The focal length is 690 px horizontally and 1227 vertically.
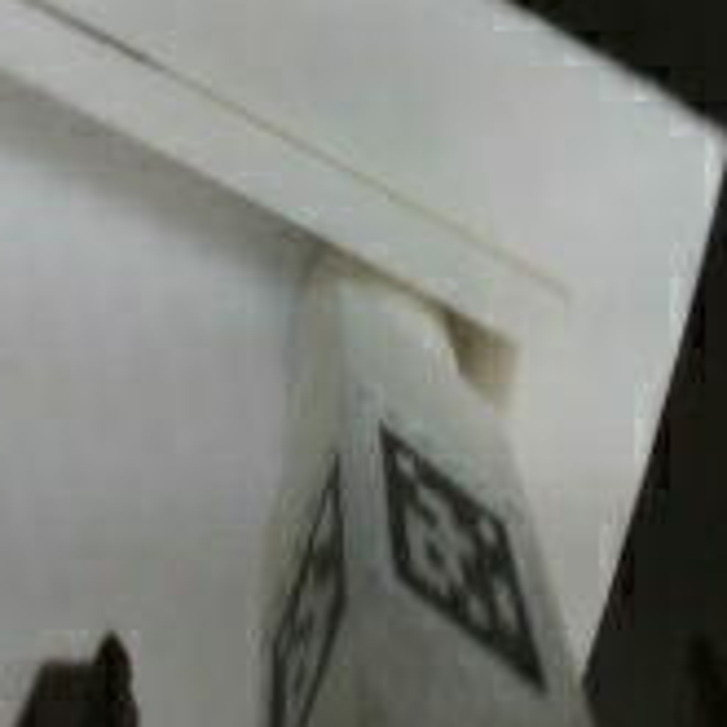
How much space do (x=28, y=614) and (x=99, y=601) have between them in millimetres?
15

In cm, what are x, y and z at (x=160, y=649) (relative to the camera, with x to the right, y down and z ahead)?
(-4.5, 3.6, 15.7)

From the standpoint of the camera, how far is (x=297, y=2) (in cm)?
10.3

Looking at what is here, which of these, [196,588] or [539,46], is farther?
[196,588]

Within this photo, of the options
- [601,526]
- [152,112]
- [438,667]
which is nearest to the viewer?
[438,667]

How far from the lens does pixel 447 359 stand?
4.64 inches

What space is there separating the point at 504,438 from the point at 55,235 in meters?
0.09

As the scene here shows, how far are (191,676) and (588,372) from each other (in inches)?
3.75

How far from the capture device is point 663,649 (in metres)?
0.17

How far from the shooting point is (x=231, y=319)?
141 millimetres

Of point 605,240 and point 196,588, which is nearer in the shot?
point 605,240

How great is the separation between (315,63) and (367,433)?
35mm

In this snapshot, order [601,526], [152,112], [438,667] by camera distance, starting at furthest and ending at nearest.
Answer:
1. [601,526]
2. [152,112]
3. [438,667]

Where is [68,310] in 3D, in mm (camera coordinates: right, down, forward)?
(-59, -6, 138)

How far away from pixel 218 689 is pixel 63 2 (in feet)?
0.30

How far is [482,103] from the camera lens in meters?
0.11

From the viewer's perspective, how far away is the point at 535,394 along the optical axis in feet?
0.39

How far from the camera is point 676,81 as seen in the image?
0.455 feet

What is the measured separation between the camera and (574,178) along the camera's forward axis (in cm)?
11.2

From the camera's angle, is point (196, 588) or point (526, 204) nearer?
point (526, 204)

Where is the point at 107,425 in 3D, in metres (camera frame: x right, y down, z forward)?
(-0.053, 0.007, 0.144)

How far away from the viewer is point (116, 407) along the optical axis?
14.3 cm
